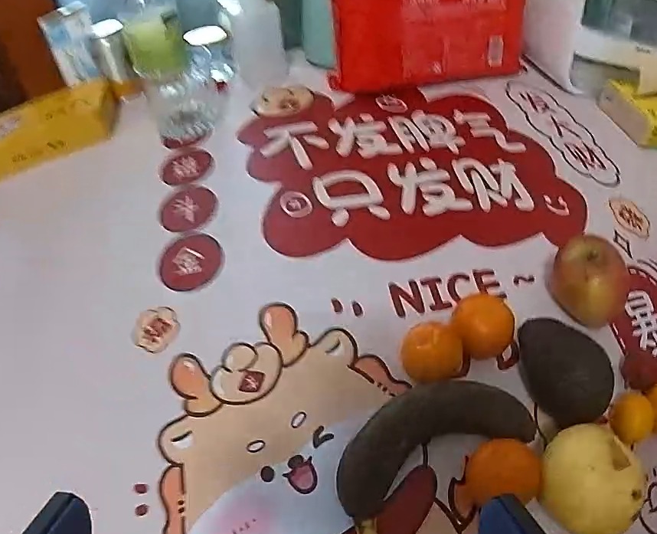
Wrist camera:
Input: hey which is further back, the table near (37,322) or pixel (577,133)
1. pixel (577,133)
2. the table near (37,322)
Output: 1
Input: What distance separates pixel (240,427) from the camera?
1. 0.28 m
2. 0.44 m
Output: 1
Input: From pixel (121,18), how far is the table near (37,322)?
1. 1.58 m
2. 0.40 m
3. 1.00 m
4. 0.63 m
Output: 2
Input: Length of the straight line joining pixel (345,107) and pixel (485,96)?
1. 0.10 m
2. 0.35 m
3. 0.19 m
4. 0.05 m
Output: 3
Input: What is the direct line distance between pixel (240,427) and pixel (576,41)?
1. 0.62 m
2. 0.19 m
3. 0.11 m
4. 0.35 m
Output: 1
Input: what depth is pixel (121,18) at
1. 0.50 m
2. 0.33 m
Output: 1
